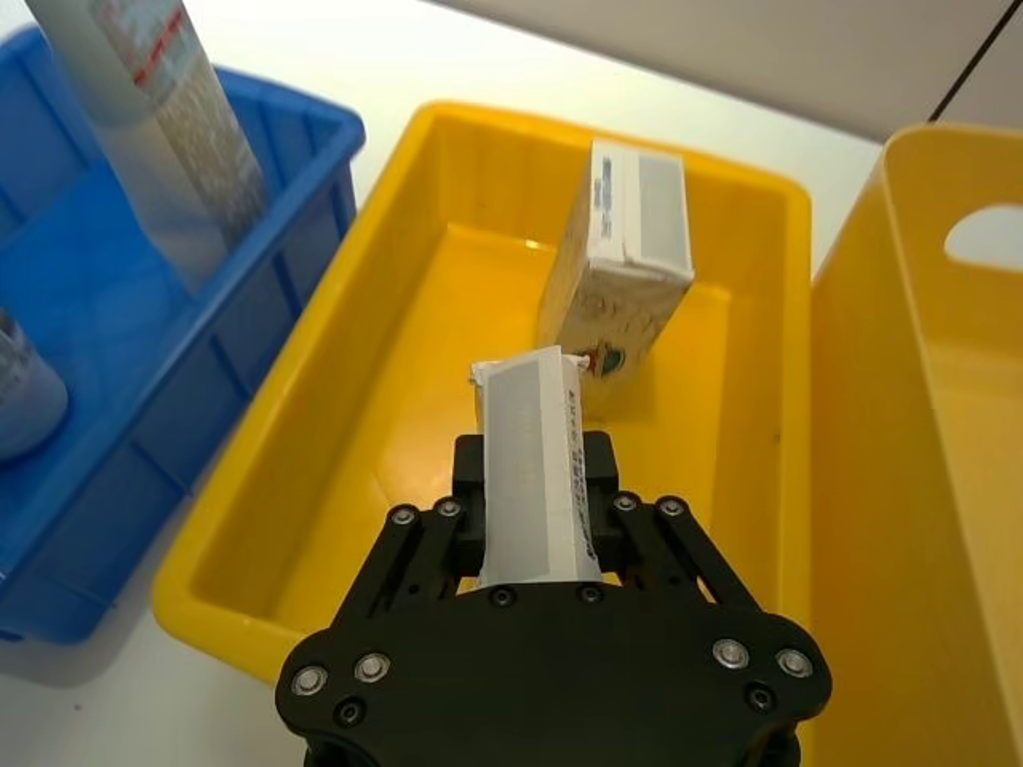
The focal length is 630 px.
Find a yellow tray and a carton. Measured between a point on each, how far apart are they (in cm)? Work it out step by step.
Yellow tray: at (288, 481), depth ≈ 21.8 cm
Carton: at (525, 430), depth ≈ 15.6 cm
Gap in the image plane ≈ 8.4 cm
Depth gap = 21.8 - 15.6 = 6.2 cm
Total distance = sqrt(gap in the image plane^2 + depth gap^2) = sqrt(8.4^2 + 6.2^2) = 10.4 cm
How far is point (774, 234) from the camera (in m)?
0.28
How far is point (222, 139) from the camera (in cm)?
23.4
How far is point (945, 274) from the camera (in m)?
0.28
